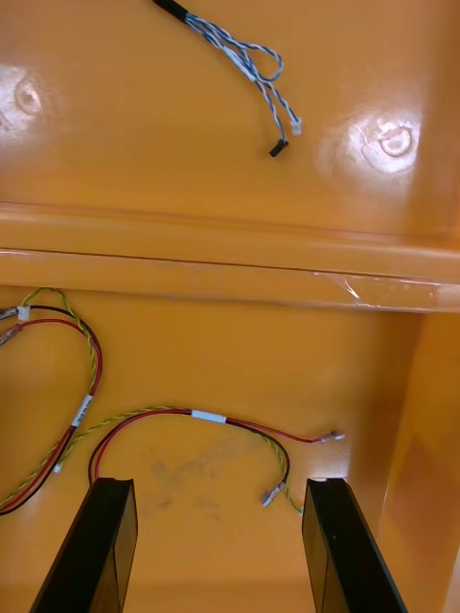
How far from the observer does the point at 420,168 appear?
0.752ft

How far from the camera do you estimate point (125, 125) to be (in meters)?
0.21

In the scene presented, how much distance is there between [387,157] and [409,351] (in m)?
0.13

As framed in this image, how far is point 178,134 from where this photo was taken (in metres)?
0.21

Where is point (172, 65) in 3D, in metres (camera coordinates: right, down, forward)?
(-0.027, -0.131, 0.203)

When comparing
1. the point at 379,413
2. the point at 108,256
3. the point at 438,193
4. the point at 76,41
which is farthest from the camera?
the point at 379,413

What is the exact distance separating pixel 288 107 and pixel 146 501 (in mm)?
267

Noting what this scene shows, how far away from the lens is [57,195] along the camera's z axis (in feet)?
0.70

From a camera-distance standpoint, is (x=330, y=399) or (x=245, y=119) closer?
(x=245, y=119)

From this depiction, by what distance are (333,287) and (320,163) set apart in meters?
0.09

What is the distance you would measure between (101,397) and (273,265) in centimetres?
14.5

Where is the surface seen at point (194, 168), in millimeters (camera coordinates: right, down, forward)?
(-16, -79, 216)

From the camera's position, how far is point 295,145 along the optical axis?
0.717 feet

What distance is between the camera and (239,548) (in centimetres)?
27.7

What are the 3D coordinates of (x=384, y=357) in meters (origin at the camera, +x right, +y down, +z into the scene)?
(0.110, 0.035, 0.255)

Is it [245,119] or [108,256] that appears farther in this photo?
[245,119]

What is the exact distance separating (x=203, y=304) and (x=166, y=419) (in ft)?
0.27

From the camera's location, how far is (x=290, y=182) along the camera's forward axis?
223 millimetres

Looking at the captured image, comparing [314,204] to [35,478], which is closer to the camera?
[314,204]

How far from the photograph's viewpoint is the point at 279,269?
16.9 cm

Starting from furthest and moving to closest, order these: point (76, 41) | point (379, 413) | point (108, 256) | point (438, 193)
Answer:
1. point (379, 413)
2. point (438, 193)
3. point (76, 41)
4. point (108, 256)

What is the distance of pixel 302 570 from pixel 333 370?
16.4 cm

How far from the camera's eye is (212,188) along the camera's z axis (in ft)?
0.72
